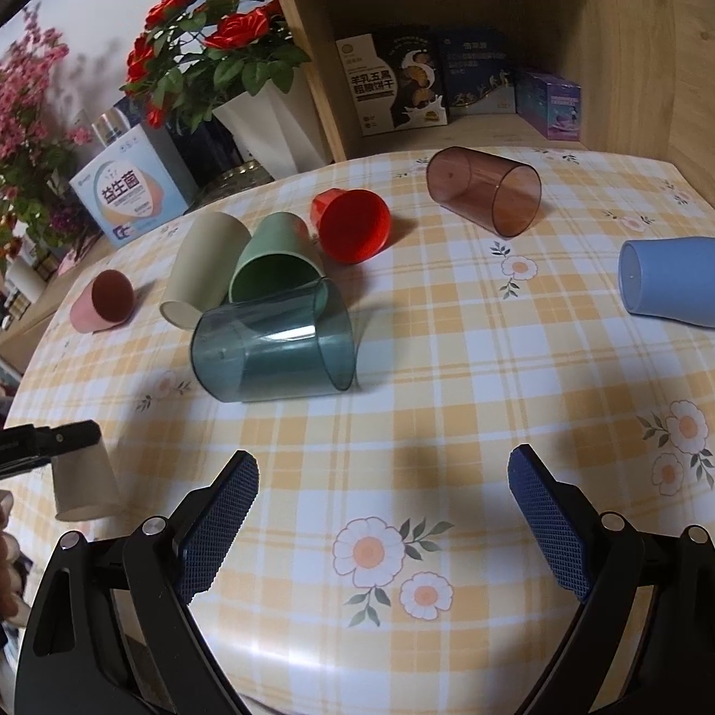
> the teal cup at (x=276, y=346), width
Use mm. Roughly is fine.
about 61 millimeters
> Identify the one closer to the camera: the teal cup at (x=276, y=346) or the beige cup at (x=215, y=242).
the teal cup
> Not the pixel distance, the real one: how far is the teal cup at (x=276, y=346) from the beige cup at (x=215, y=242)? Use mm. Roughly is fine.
about 169 millimeters
